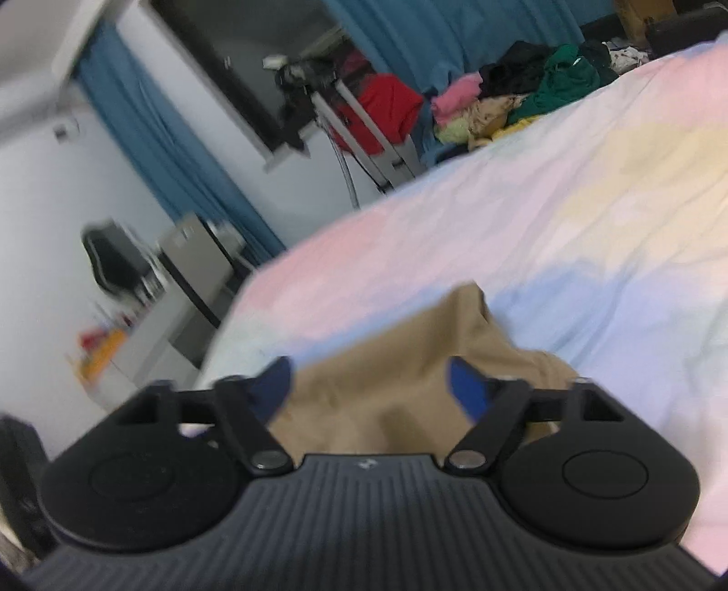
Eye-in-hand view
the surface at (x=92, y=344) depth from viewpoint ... 106.7 cm
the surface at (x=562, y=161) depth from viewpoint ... 35.7 cm
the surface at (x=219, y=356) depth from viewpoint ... 57.3 cm
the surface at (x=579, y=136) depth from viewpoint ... 36.2 cm
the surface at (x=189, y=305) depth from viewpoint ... 131.6 cm
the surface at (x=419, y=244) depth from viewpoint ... 44.4 cm
